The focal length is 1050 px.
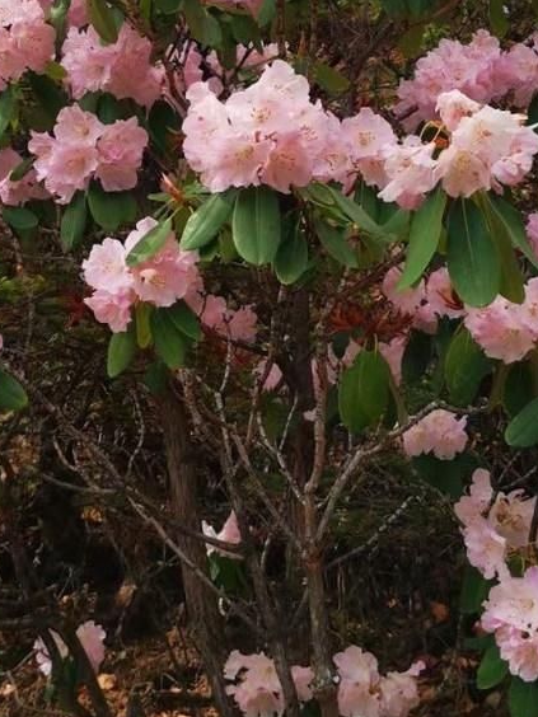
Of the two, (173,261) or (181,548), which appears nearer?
(173,261)

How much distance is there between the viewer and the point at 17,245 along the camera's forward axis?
1.85 metres

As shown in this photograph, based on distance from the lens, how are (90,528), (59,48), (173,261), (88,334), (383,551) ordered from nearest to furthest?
(173,261)
(59,48)
(88,334)
(383,551)
(90,528)

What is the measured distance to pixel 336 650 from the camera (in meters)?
2.34

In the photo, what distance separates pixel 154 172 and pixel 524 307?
0.70 meters

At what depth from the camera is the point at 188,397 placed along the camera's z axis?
1.59 meters

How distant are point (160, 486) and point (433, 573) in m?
0.79

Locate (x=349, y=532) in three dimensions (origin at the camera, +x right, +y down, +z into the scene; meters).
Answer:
(0.17, 0.37, 2.45)

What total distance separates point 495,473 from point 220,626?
85 cm

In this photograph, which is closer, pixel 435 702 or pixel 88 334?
pixel 88 334

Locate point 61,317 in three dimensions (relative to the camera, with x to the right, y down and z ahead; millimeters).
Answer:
(-439, -88, 2214)

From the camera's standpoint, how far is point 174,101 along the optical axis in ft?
5.46

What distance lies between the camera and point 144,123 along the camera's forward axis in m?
1.66

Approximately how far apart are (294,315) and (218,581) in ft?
2.17

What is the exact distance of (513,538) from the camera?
69.2 inches

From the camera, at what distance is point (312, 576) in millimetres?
1566

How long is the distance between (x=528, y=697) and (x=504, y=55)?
3.62ft

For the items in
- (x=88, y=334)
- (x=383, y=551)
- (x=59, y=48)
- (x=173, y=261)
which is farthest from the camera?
(x=383, y=551)

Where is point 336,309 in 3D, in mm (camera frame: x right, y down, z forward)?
(102, -79, 1640)

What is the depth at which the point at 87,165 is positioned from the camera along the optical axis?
1.55 metres

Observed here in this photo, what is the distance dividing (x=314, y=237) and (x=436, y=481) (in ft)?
1.94

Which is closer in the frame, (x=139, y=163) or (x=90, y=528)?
(x=139, y=163)

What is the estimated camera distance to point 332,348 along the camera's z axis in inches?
79.3
